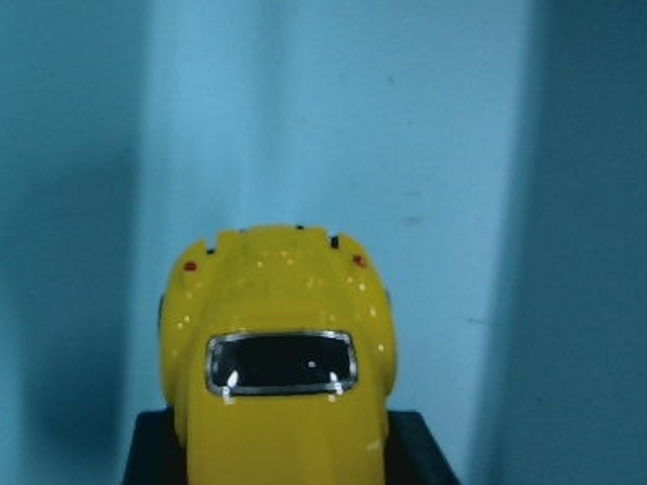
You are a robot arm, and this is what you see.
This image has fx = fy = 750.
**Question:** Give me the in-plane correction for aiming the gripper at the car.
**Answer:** left 0.002 meters; up 0.035 meters

